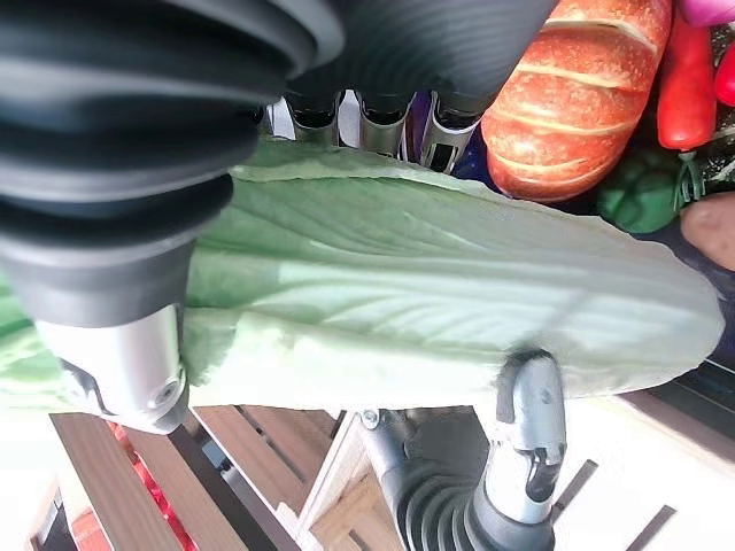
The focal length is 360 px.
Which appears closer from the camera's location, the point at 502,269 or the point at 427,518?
the point at 502,269

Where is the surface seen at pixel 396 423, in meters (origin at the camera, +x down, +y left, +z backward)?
(0.064, -0.023, -0.179)

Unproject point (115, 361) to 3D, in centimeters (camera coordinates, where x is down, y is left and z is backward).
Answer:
(1.3, 4.4, -6.9)

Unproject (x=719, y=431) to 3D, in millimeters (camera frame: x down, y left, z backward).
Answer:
(106, -283, -275)

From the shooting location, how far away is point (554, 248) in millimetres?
121

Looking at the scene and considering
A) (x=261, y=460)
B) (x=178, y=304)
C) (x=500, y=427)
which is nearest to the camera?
(x=178, y=304)

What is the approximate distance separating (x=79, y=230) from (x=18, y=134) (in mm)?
12

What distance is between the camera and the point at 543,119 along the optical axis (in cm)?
31.8

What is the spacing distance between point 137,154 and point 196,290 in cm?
5.0

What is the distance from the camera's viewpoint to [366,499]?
0.54m

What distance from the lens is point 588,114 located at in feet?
0.99

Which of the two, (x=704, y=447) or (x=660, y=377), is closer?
(x=660, y=377)

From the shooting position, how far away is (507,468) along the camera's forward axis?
123 millimetres

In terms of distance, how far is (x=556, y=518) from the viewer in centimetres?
42.7

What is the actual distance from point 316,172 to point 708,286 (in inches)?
6.49

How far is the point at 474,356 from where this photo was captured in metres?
0.11

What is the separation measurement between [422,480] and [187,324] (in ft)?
0.42

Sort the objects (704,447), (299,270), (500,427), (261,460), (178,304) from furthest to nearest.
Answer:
1. (261,460)
2. (704,447)
3. (500,427)
4. (299,270)
5. (178,304)

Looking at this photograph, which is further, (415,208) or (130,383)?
(415,208)

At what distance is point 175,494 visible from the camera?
0.53m

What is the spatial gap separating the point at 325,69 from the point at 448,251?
0.192 ft

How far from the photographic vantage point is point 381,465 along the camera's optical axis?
173mm

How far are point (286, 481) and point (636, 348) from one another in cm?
52.9
